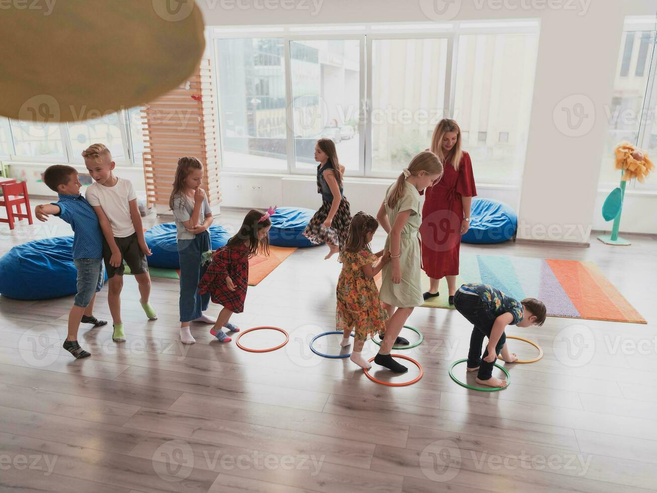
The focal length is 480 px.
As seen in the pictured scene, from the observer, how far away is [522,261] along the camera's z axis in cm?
514

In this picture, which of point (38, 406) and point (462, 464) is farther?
point (38, 406)

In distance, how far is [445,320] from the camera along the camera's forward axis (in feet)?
12.4

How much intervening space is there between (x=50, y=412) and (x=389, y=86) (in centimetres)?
563

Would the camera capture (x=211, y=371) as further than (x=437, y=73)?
No

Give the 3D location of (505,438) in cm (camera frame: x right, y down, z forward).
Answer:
(91, 98, 244)

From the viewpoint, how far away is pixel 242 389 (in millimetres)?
2890

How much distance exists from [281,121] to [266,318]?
431cm

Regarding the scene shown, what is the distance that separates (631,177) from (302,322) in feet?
14.7

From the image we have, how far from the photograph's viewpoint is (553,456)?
2.32 m

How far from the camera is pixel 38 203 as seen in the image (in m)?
8.03

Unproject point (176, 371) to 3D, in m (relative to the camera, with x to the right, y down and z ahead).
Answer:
(-0.97, 0.79, 3.09)

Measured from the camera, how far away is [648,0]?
5.35 metres

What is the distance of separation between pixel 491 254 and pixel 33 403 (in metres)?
4.45

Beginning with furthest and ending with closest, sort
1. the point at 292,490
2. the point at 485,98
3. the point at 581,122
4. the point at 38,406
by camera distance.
1. the point at 485,98
2. the point at 581,122
3. the point at 38,406
4. the point at 292,490

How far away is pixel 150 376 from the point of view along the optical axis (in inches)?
119

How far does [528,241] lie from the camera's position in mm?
5884

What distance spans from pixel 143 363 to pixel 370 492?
1.77 meters

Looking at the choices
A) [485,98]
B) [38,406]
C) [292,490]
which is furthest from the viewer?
[485,98]

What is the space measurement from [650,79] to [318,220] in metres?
4.74

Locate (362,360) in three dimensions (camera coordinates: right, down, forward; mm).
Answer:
(217, 722, 3040)

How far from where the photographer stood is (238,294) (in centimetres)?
325

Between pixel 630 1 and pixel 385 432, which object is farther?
pixel 630 1
